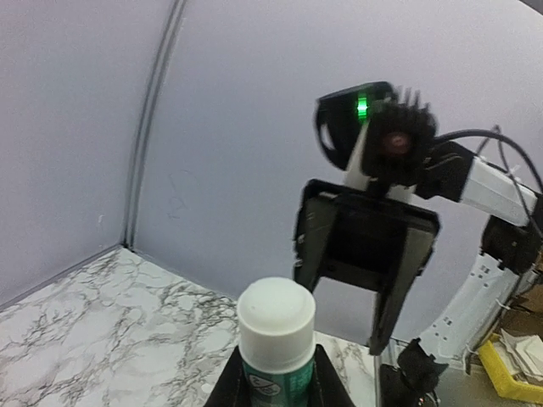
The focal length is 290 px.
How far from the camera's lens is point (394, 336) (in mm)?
655

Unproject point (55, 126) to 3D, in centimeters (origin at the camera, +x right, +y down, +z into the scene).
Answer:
(-42.2, -15.7, 41.9)

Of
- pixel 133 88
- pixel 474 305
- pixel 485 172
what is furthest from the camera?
pixel 133 88

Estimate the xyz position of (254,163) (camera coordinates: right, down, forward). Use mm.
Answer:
(-51, -103, 635)

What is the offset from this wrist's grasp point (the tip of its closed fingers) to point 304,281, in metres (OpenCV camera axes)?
(0.014, -0.015, 0.056)

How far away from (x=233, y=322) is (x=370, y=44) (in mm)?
659

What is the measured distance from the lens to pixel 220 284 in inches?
28.69

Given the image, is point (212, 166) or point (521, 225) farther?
point (212, 166)

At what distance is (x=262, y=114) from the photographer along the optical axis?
60.5 centimetres

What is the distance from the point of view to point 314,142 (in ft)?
1.945

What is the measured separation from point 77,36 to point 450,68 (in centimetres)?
74.7

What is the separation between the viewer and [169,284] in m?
0.627

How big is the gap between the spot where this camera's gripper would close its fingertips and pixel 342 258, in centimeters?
12.2

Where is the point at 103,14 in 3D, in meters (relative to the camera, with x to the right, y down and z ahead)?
(-0.344, -0.386, 0.406)

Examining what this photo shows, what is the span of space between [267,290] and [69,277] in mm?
656

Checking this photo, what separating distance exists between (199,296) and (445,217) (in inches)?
23.07

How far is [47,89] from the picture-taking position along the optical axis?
36.8 centimetres

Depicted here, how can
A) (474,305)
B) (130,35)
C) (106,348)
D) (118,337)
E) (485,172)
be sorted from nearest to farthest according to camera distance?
(485,172)
(474,305)
(106,348)
(118,337)
(130,35)

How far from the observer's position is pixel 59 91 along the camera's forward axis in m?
0.396

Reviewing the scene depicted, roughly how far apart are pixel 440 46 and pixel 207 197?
0.642m

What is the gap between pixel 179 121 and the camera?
25.78 inches

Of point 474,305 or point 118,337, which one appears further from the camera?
point 118,337

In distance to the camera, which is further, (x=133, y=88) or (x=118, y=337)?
(x=133, y=88)

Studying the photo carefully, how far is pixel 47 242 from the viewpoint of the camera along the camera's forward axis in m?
0.473

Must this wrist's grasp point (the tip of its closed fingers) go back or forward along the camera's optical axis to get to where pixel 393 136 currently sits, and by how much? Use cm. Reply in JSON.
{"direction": "forward", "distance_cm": 4.2}

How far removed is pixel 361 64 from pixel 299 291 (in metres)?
0.591

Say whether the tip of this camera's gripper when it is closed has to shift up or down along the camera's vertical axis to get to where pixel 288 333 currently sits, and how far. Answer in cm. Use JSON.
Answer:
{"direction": "up", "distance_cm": 2.8}
